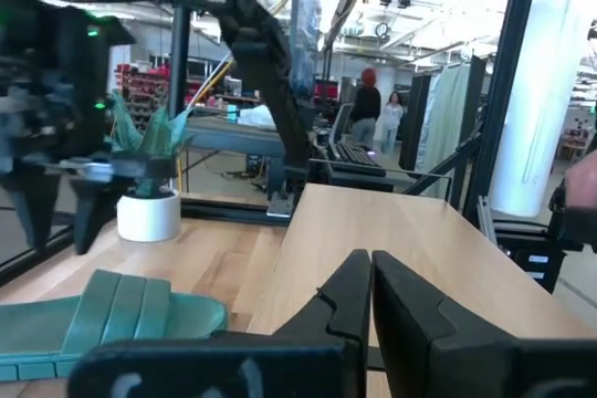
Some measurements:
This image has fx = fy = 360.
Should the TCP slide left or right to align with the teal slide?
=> Left.
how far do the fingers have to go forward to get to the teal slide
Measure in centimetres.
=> 14.8 cm.
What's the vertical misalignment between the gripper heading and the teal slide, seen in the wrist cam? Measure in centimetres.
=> 15.4 cm down.
